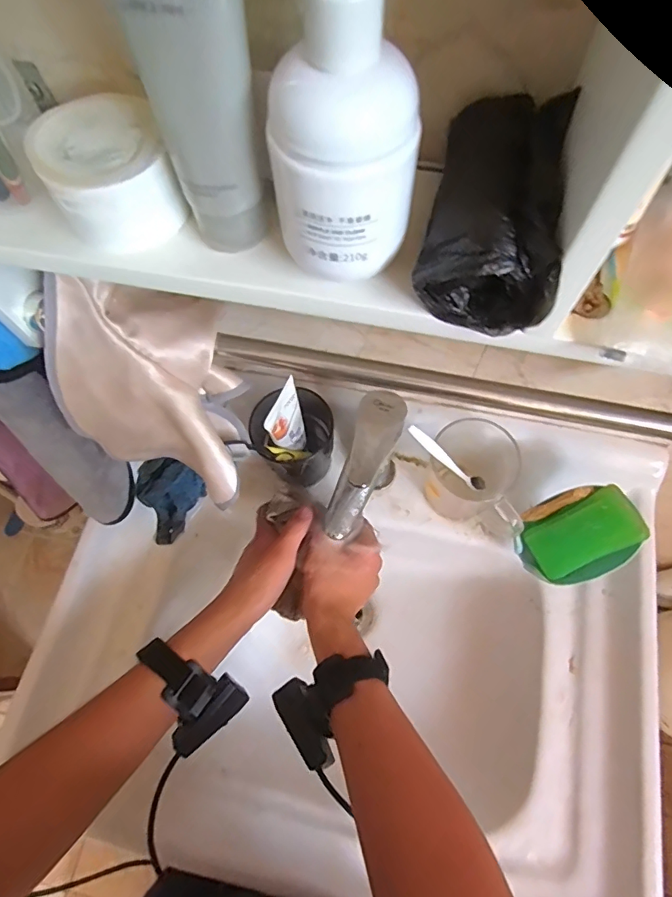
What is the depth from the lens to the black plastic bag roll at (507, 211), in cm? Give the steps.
Edges: (508, 94), (483, 335)
Physical size parallel to the image plane: about 11.5 cm
Size in pixels = sqrt((508 - 483)^2 + (335 - 94)^2) = 242 px
Focal length: about 490 px
Distance from the camera = focal length * physical size / size in pixels = 490 * 11.5 / 242 = 23.3 cm
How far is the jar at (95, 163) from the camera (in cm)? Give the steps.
Edges: (78, 98), (136, 253)
Physical size parallel to the image plane: about 8.5 cm
Size in pixels = sqrt((136 - 78)^2 + (253 - 98)^2) = 165 px
Distance from the camera = focal length * physical size / size in pixels = 490 * 8.5 / 165 = 25.2 cm
